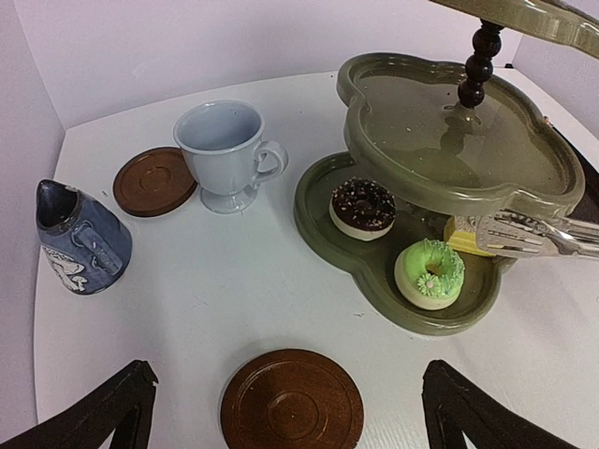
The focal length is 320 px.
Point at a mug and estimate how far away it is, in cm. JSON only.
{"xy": [219, 133], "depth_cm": 32.4}
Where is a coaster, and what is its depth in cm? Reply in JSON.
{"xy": [292, 398], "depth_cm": 22.1}
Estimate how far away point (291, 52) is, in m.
0.523
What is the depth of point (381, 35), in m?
0.543
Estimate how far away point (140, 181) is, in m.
0.358
